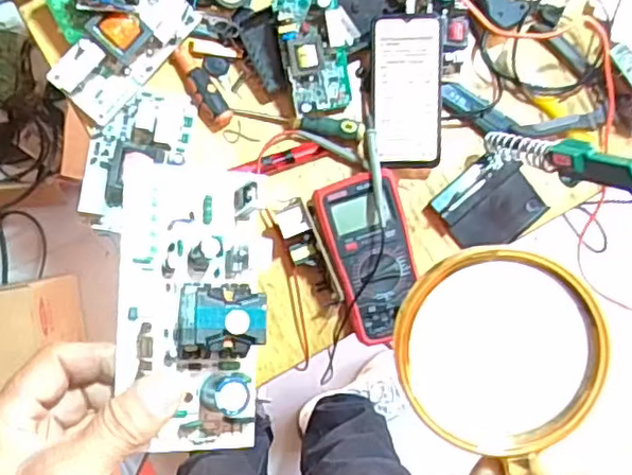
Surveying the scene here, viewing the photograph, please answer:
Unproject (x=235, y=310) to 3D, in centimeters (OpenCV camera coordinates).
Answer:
(-3.8, 3.5, 31.5)

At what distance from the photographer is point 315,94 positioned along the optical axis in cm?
71.4

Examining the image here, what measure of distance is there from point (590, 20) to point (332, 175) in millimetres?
330

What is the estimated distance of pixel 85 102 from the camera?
27.76 inches

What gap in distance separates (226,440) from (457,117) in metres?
0.516

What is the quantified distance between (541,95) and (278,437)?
809 millimetres

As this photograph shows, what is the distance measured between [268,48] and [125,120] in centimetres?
17.7

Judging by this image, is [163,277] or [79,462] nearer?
[79,462]

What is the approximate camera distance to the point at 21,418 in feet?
0.972

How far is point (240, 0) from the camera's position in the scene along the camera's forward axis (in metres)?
0.730

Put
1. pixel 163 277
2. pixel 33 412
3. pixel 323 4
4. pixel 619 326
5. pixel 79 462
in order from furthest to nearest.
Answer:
1. pixel 619 326
2. pixel 323 4
3. pixel 163 277
4. pixel 33 412
5. pixel 79 462

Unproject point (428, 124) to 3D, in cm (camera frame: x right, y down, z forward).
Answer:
(12.3, -12.3, 72.2)

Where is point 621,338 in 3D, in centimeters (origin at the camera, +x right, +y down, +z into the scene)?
(63.6, 21.1, 138.3)

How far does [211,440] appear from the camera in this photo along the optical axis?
13.31 inches

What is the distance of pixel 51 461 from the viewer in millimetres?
270

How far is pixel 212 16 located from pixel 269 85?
9.8 centimetres

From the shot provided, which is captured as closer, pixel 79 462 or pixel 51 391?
pixel 79 462

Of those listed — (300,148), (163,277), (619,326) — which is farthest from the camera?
(619,326)

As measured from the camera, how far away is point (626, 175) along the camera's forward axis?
0.580m

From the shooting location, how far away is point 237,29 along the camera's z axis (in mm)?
716

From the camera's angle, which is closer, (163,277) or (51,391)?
(51,391)

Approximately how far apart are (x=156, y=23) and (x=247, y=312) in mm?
491

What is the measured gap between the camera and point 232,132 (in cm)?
74.1
